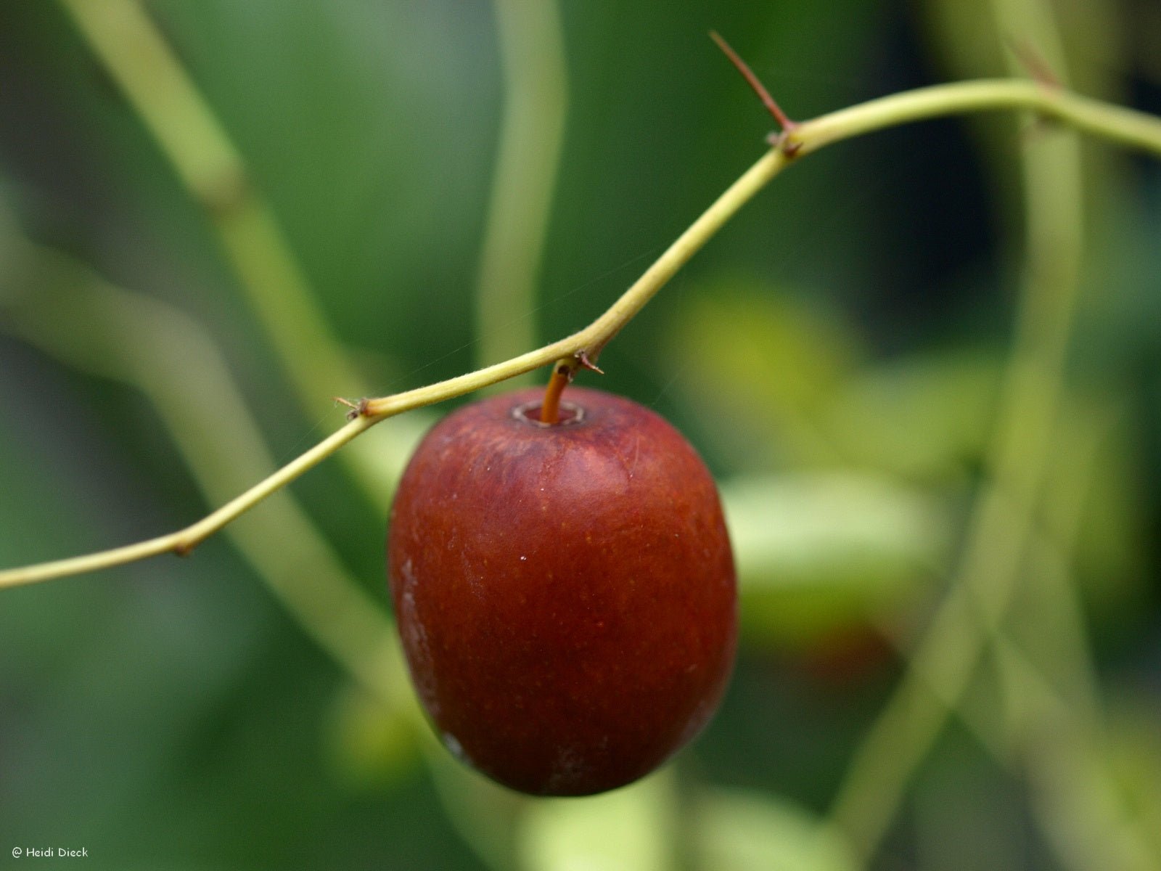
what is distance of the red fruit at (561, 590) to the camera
Close to 3.8 inches.
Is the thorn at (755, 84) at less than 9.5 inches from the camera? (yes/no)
Yes.
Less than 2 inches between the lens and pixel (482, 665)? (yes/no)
No.
